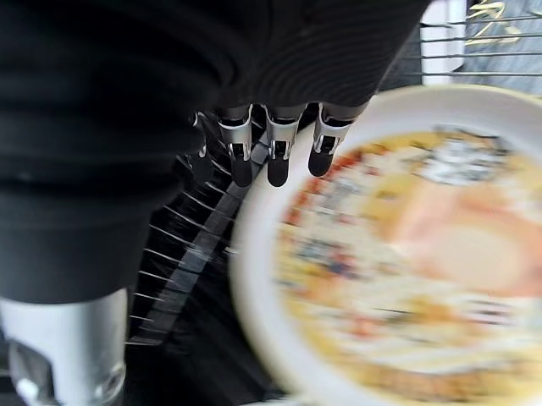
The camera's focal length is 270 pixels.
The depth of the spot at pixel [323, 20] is 5.5 centimetres.
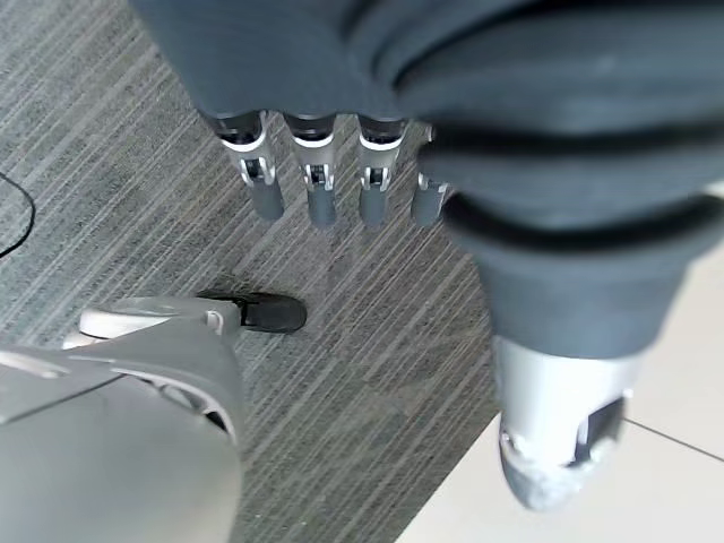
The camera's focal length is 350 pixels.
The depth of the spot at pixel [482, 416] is 74.5 centimetres.
